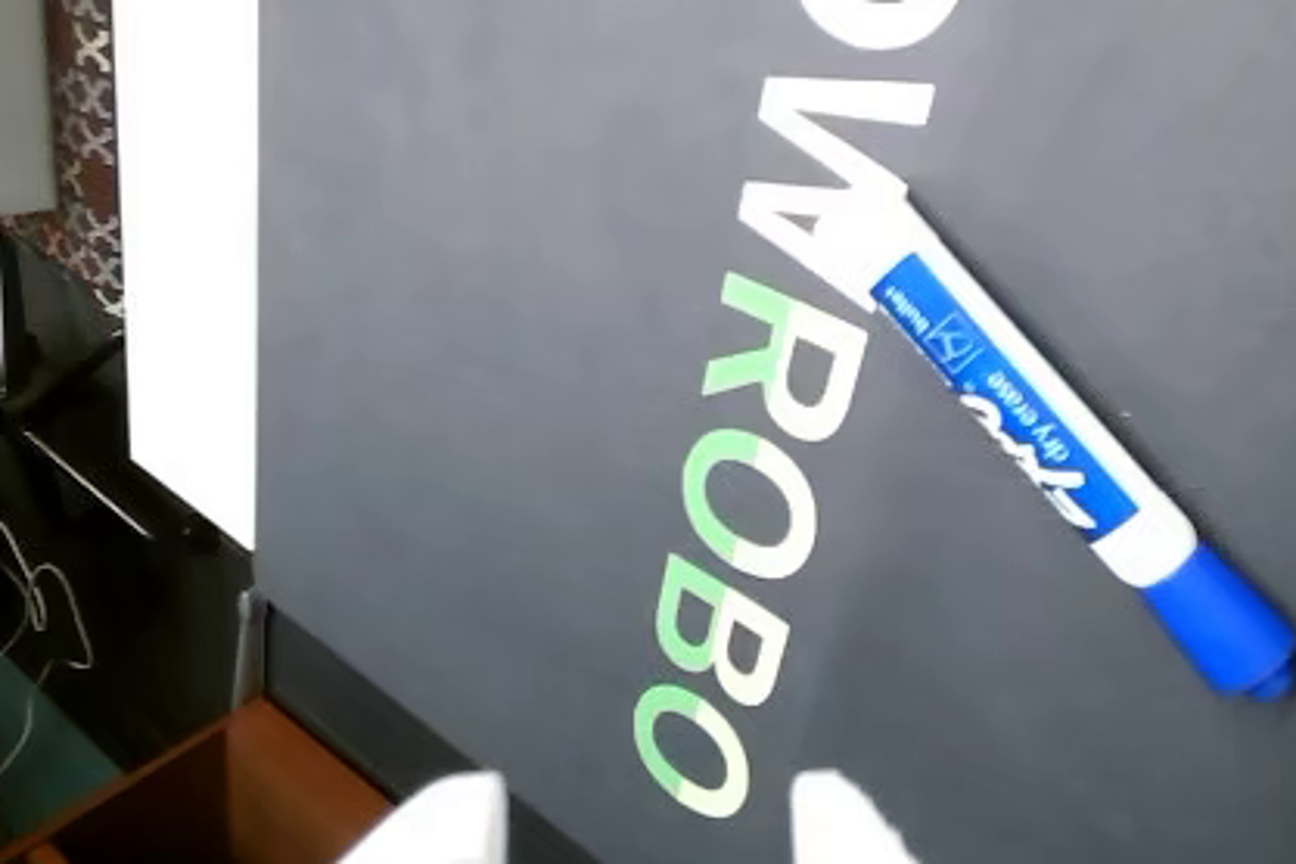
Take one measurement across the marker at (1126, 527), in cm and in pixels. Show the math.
Physical size ≈ 12.7 cm
Edge pixels: (843, 213), (1280, 697)
Size in the image = √((1280 - 843)² + (697 - 213)²) = 652 px
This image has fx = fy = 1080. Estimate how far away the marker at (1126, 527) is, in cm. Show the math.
Distance from the camera = focal length × physical size / size in the image = 1080 × 12.7 / 652 = 21.0 cm
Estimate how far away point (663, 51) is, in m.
0.25
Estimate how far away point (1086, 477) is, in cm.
20.3
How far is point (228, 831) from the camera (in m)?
1.97
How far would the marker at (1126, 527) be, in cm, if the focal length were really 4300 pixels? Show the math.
Distance from the camera = focal length × physical size / size in the image = 4300 × 12.7 / 652 = 83.8 cm
